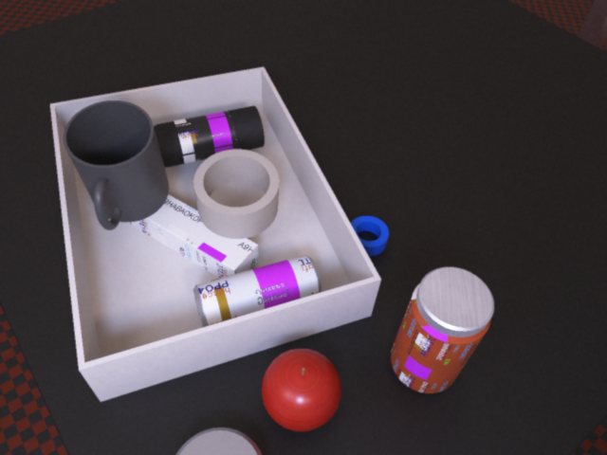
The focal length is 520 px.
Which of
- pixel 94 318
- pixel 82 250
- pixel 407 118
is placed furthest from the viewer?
pixel 407 118

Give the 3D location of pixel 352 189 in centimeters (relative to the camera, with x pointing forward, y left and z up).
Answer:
(72.4, -6.8, 5.4)

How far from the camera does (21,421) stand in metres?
1.381

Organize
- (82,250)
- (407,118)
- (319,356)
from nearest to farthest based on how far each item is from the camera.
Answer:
(319,356) < (82,250) < (407,118)

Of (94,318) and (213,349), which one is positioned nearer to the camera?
(213,349)

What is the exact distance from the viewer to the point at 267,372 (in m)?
0.494

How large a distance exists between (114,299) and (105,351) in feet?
0.212

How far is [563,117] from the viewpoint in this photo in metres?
0.849

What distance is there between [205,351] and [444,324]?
23.5 centimetres

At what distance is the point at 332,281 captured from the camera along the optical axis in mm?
622

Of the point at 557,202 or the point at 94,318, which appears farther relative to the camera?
the point at 557,202

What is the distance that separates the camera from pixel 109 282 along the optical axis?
0.607 m

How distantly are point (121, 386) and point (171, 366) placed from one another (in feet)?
0.167

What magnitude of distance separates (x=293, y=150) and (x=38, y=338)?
385 millimetres

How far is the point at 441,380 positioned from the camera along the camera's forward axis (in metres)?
0.511

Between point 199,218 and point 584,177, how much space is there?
0.556m

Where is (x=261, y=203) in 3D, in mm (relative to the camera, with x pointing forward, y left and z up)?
(580, 47, 27)

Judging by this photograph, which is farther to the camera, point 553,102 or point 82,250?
point 553,102

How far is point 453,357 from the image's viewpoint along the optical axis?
0.471 m

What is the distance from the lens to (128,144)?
0.631 metres

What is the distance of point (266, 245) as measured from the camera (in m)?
0.651

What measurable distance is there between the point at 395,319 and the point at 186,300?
240mm

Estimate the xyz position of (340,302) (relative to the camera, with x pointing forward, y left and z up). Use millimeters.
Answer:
(546, -39, -79)
